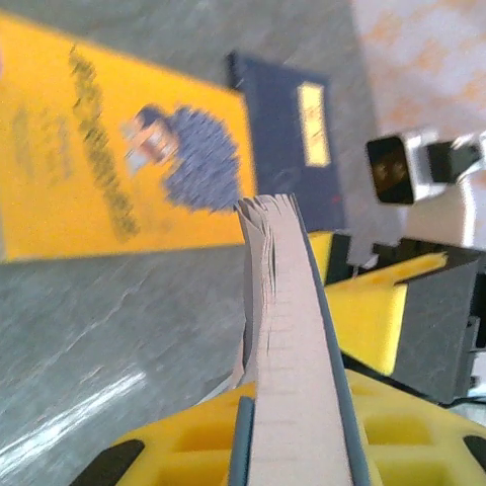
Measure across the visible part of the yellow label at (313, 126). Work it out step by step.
Physical size ~ 9.7 cm
Opposite edges: (310, 83), (317, 166)
Size in pixels = sqrt((317 - 310)**2 + (166 - 83)**2) = 83 px
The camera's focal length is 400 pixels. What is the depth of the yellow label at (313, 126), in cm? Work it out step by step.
Depth = focal length * physical size / size in pixels = 400 * 9.7 / 83 = 46.7 cm
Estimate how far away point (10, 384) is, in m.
0.222
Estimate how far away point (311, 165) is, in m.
0.448
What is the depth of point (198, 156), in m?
0.332
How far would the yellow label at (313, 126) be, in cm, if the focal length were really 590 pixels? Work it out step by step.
Depth = focal length * physical size / size in pixels = 590 * 9.7 / 83 = 69.0 cm
